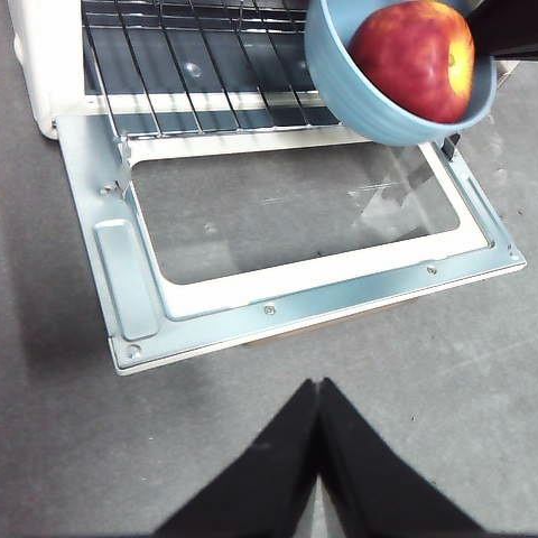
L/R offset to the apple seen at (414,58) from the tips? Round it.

Measured left/right from the fingertips, the apple seen at (414,58) sits 2in right.

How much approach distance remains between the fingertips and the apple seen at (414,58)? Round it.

The remaining forward travel before the fingers are even with the apple seen at (414,58) is 8in.

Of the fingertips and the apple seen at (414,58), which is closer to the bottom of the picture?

The fingertips are nearer the bottom of the picture than the apple seen at (414,58).

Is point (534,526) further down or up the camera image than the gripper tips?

Point (534,526) is further down in the camera image.

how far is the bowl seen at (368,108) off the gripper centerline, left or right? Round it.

Compared with the fingertips, the bowl seen at (368,108) sits off to the side by 1in right.

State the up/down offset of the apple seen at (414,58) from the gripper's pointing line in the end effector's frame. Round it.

To line the gripper up with the apple seen at (414,58) in its own frame, it must move 3in up.

